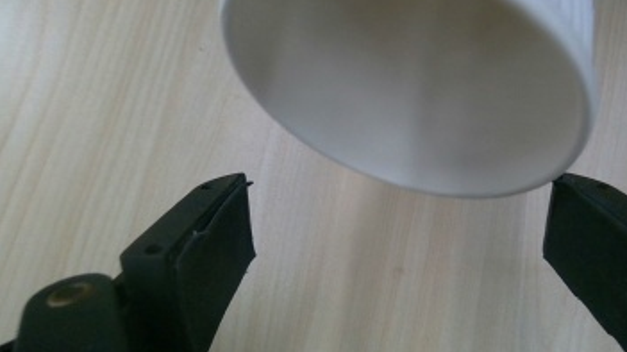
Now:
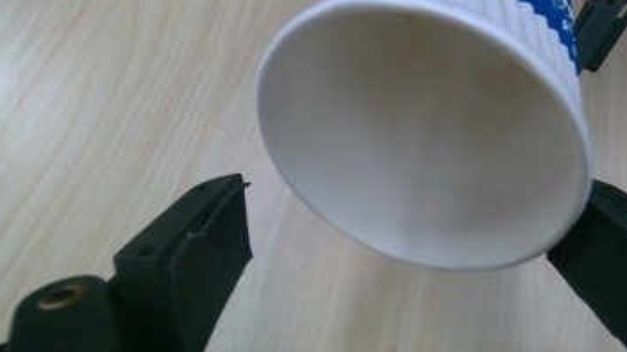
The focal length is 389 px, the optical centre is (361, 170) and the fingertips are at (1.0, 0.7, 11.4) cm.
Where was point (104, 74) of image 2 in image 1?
out of view
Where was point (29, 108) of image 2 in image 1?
out of view
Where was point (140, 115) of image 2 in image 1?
[110, 40]
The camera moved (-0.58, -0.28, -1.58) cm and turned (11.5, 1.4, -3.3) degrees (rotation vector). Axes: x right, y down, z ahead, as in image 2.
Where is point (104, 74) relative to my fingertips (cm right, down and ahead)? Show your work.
In image 1: out of view, so can't triangulate
Depth ≈ 24.9 cm
Right of the camera ≈ -16.6 cm
Down from the camera ≈ -6.2 cm
From the fingertips = (right, down, depth) − fingertips = (-16.6, -6.2, 24.9) − (1.0, 0.7, 11.4) = (-17.6, -6.9, 13.5) cm
Would closing now pinch that exact spot? no
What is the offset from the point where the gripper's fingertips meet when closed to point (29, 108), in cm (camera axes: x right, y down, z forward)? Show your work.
In image 1: out of view, so can't triangulate
Depth ≈ 23.8 cm
Right of the camera ≈ -20.6 cm
Down from the camera ≈ -3.8 cm
From the fingertips = (right, down, depth) − fingertips = (-20.6, -3.8, 23.8) − (1.0, 0.7, 11.4) = (-21.6, -4.5, 12.4) cm
Would closing now pinch that exact spot? no
